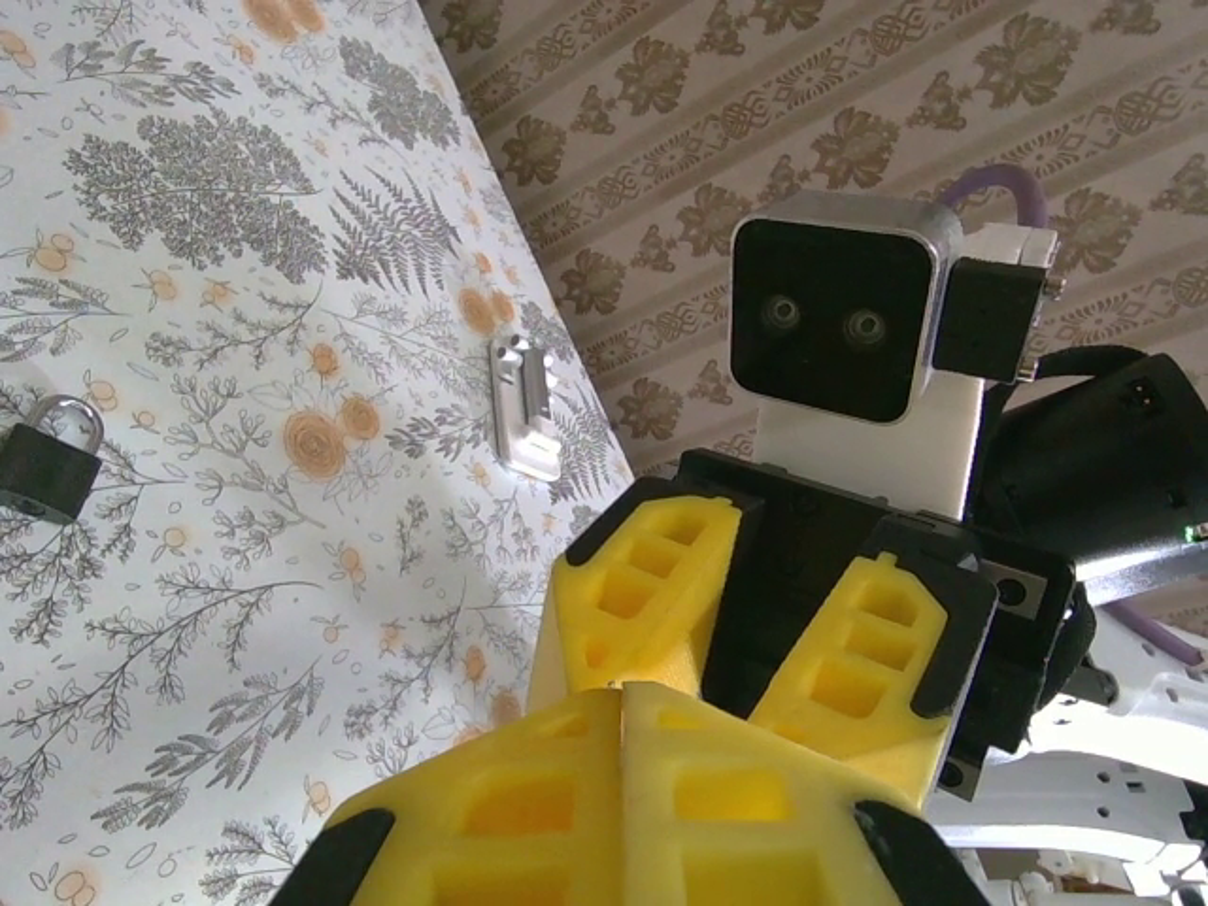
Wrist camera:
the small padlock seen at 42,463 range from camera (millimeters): 272
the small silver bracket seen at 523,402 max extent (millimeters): 112
